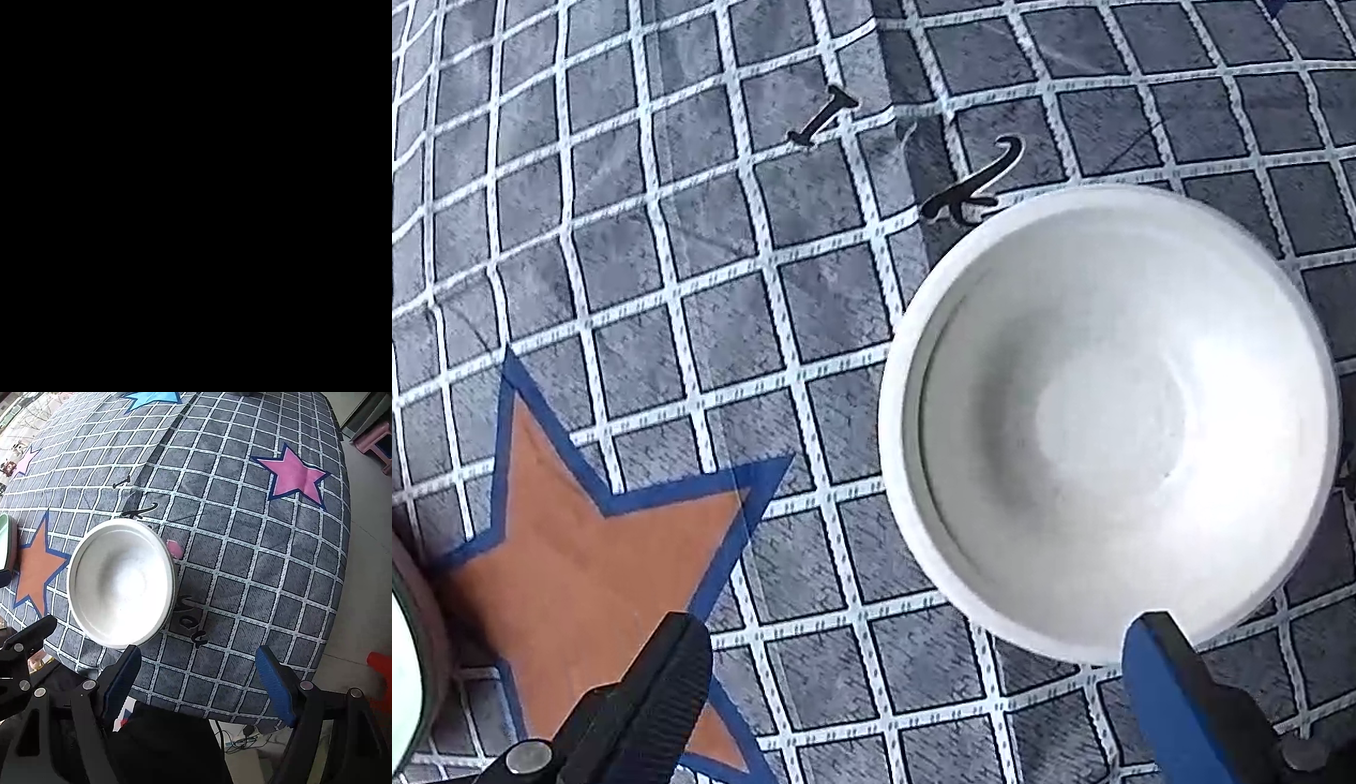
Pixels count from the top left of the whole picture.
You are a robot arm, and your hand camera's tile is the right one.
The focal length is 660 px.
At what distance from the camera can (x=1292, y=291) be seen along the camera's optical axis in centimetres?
15.3

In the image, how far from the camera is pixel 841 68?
23.0cm

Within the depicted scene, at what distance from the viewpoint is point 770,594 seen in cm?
22.1

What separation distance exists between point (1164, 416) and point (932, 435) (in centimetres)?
8.1

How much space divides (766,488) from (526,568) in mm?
109

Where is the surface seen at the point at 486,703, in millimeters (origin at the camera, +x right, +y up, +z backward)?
(-174, -132, -230)

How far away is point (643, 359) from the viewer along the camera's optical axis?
0.233 meters

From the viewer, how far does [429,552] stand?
0.238 meters

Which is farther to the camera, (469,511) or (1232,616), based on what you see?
(469,511)

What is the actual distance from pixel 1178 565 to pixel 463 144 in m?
0.338

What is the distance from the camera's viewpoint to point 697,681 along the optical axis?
0.099 meters

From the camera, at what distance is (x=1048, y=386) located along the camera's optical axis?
0.207 meters

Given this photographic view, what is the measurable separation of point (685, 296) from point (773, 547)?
95 mm

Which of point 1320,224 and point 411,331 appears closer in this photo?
point 1320,224

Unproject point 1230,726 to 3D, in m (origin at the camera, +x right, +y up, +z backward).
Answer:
(0.047, -0.044, -0.071)

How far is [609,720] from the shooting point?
7.9 cm

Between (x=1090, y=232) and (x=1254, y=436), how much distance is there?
79mm

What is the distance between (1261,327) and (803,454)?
0.496 ft

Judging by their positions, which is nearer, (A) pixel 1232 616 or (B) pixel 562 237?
(A) pixel 1232 616

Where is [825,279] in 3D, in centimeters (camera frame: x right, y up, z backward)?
(-1.7, 3.9, -22.5)

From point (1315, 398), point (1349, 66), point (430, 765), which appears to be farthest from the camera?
point (430, 765)

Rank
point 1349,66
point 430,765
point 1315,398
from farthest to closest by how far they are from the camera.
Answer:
1. point 430,765
2. point 1349,66
3. point 1315,398

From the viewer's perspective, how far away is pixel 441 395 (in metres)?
0.242
